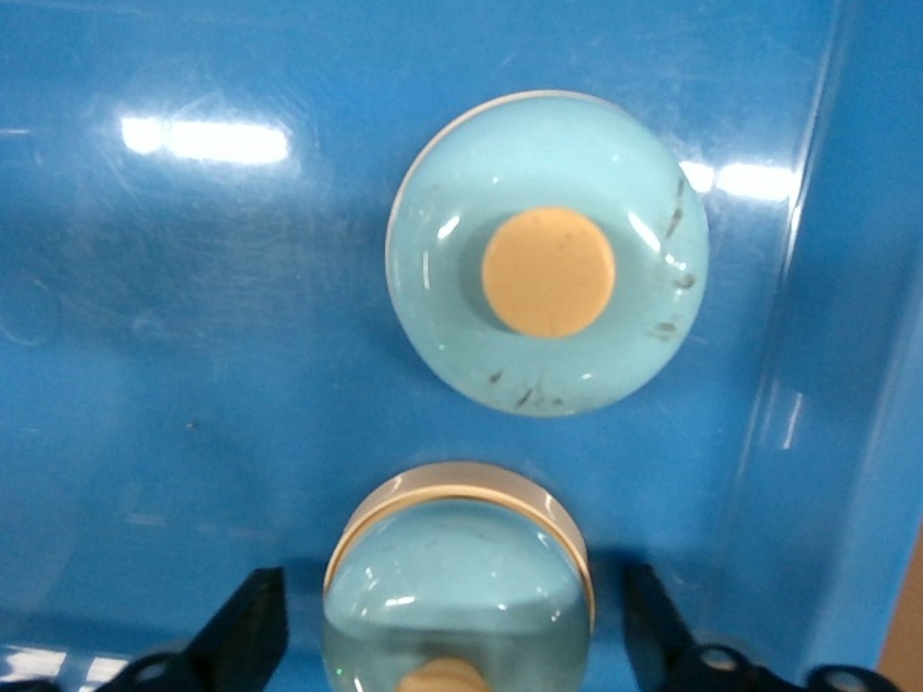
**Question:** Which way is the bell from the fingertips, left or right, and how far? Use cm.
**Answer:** Just about 1.8 centimeters to the right.

